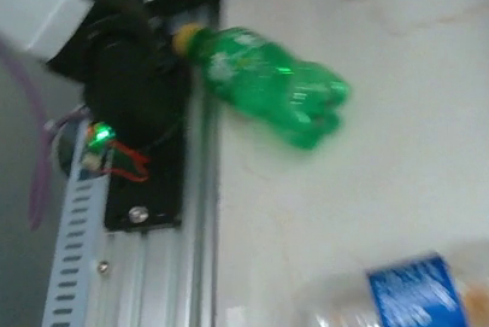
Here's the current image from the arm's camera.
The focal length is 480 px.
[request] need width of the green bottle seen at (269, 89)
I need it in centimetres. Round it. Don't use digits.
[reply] Six centimetres
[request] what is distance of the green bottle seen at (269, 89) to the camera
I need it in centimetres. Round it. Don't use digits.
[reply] Thirty-four centimetres
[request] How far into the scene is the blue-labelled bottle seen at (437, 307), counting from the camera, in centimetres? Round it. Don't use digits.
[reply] Twenty-four centimetres
